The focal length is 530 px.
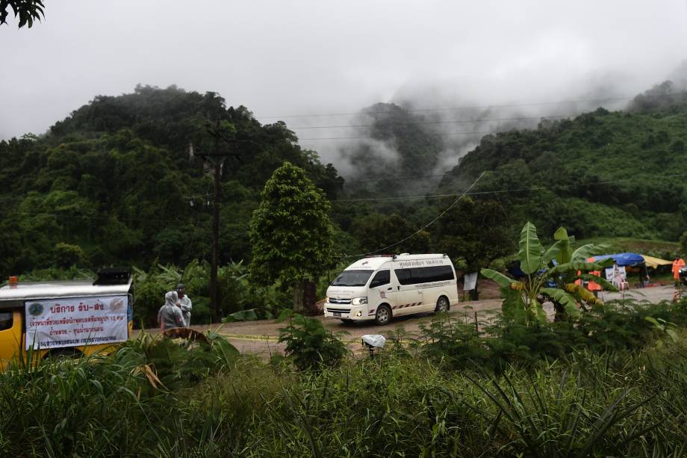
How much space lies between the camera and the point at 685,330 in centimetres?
881

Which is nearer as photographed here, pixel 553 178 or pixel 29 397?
pixel 29 397

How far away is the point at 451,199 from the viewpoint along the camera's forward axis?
28.7 m

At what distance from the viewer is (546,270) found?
37.9 ft

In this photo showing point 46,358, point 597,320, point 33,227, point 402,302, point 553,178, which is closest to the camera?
point 46,358

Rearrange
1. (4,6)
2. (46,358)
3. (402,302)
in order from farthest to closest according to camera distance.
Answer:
1. (402,302)
2. (46,358)
3. (4,6)

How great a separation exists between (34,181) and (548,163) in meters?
46.9

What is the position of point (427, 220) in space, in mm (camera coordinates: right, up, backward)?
(5581, 595, -35406)

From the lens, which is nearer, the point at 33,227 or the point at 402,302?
the point at 402,302

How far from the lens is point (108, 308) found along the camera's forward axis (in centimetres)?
977

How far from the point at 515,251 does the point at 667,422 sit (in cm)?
2497

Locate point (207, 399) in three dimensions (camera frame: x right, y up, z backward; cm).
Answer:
(-116, -145, -455)

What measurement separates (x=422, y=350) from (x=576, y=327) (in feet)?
11.4

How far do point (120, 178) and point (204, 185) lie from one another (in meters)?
7.54

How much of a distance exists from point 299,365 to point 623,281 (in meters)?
21.6

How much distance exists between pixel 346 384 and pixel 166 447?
1.49 metres

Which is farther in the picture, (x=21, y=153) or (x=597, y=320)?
(x=21, y=153)

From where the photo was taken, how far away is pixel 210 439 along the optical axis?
331 centimetres

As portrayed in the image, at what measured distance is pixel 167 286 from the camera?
21.8 meters

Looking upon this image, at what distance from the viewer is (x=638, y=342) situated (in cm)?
835

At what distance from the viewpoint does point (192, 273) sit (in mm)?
25141

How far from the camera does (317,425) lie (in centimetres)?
391

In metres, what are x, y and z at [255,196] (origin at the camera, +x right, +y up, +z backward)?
(-7.12, 2.61, -43.25)
